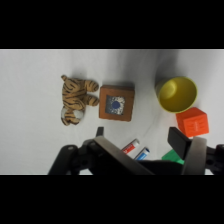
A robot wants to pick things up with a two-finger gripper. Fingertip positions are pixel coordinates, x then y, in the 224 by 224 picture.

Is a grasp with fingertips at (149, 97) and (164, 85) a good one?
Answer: No

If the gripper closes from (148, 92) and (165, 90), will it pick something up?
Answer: Yes

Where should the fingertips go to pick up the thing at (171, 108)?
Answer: [[151, 96], [161, 94]]

